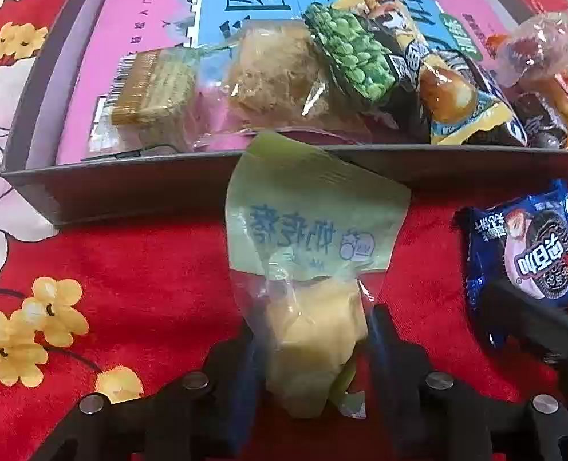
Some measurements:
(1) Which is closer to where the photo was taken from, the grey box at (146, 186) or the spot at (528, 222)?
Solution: The grey box at (146, 186)
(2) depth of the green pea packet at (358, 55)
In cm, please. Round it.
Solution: 10 centimetres
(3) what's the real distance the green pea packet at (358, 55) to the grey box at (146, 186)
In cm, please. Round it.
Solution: 8 centimetres
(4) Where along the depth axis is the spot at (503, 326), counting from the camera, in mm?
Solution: 109 millimetres
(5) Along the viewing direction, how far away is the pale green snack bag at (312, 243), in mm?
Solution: 107 millimetres
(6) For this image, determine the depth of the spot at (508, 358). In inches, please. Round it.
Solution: 5 inches
